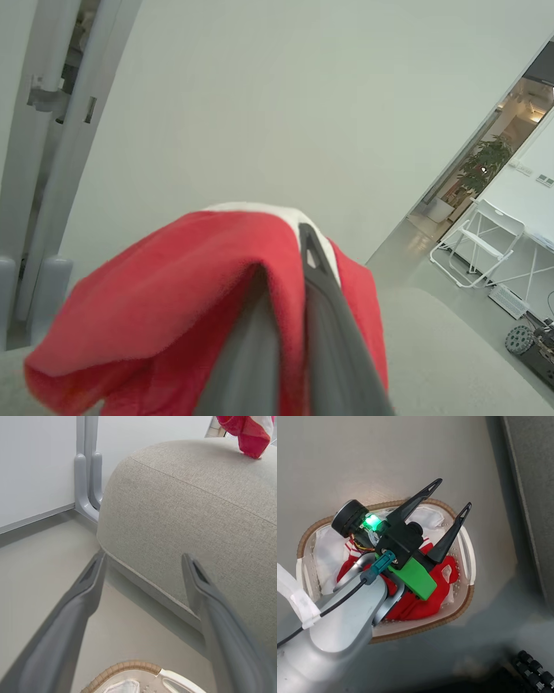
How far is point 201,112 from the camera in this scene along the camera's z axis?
0.41 meters

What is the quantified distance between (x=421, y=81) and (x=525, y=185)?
8.347 ft

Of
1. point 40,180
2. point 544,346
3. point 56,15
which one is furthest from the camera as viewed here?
point 544,346

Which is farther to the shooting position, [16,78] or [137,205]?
[137,205]

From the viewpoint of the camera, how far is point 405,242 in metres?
2.41

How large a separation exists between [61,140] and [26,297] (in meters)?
0.25

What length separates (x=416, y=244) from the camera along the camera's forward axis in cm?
248.9

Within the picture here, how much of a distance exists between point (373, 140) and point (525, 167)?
103.53 inches

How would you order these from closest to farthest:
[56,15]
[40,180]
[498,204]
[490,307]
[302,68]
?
[56,15]
[40,180]
[302,68]
[490,307]
[498,204]

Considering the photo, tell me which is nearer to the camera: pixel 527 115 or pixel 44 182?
pixel 44 182

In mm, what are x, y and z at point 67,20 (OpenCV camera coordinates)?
(-221, -199, 289)

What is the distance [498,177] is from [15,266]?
321.8 cm

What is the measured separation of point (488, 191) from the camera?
2534 mm

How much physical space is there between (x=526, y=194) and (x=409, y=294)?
96.88 inches

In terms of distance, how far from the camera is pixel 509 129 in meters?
3.13

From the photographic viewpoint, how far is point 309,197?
64.1 centimetres

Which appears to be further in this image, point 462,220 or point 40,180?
point 462,220

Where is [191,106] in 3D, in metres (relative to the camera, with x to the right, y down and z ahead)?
(-0.120, -0.143, 0.398)

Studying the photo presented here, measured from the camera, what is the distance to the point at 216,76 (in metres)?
0.39

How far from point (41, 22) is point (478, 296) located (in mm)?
2751

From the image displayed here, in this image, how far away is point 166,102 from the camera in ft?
1.25

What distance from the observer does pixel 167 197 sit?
466 millimetres

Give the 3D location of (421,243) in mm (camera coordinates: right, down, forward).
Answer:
(1364, 334, 2607)
